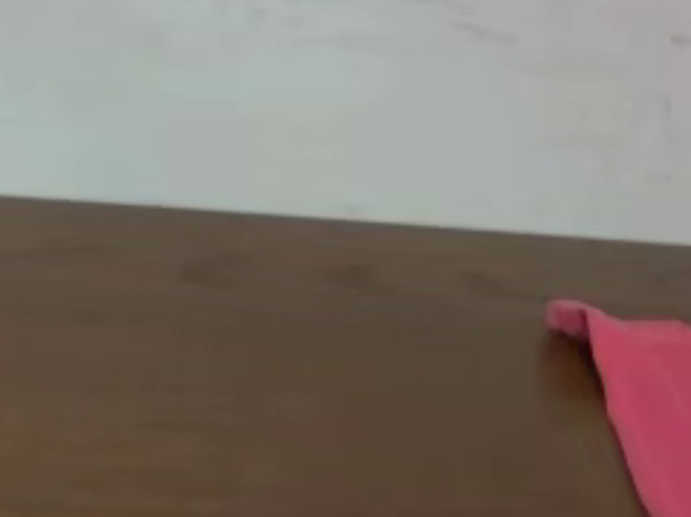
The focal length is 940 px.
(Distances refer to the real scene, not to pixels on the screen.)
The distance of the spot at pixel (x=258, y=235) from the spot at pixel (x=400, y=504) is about 25.1 cm.
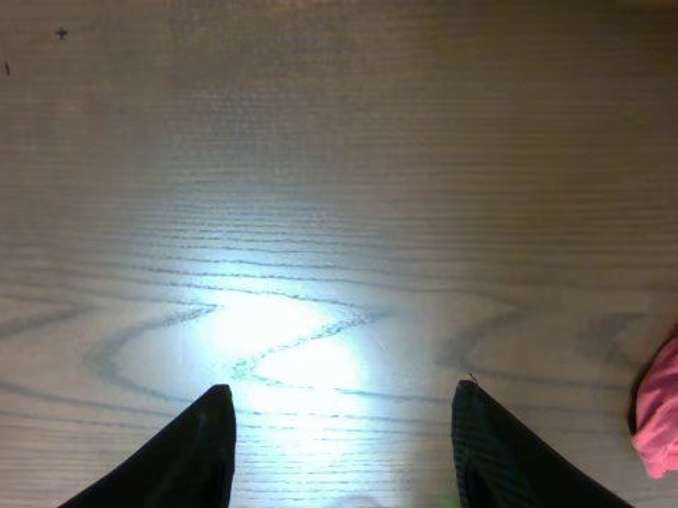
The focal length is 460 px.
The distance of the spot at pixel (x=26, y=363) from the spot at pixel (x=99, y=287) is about 8.0 cm.
